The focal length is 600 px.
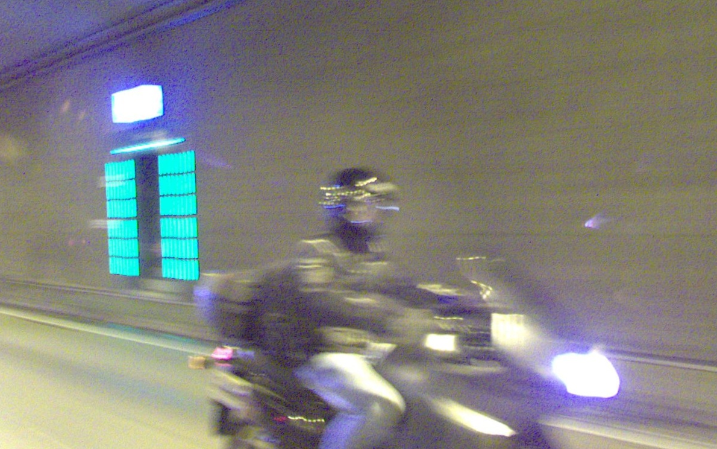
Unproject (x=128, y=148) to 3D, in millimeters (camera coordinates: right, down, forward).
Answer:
(-4318, -1383, 10985)

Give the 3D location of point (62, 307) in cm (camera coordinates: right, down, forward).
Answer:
(-533, 145, 1050)

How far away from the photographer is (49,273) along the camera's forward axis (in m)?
13.1

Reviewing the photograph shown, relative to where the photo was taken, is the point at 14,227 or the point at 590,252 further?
the point at 14,227

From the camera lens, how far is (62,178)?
12.5 meters

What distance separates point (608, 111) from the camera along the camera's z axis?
5.96 m

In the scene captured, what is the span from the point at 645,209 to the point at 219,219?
20.0 ft

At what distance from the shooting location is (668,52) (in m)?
5.69

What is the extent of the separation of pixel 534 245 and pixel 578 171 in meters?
0.86

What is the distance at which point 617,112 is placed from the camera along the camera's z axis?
19.5 feet

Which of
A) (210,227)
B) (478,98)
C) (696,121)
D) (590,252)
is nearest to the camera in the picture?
(696,121)

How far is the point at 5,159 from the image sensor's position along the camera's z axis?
567 inches

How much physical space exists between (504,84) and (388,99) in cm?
148

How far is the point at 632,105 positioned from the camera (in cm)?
585

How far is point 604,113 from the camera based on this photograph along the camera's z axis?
19.4 feet

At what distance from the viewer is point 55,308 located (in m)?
10.7

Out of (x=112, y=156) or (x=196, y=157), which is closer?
(x=196, y=157)

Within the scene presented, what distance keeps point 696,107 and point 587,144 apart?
3.15 feet

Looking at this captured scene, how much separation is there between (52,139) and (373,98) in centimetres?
865

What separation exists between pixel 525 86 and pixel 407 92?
1474mm

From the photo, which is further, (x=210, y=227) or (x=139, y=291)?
(x=139, y=291)

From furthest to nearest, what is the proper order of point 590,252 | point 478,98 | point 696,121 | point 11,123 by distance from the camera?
point 11,123 > point 478,98 > point 590,252 > point 696,121

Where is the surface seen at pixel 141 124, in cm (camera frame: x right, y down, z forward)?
(-395, -177, 1067)
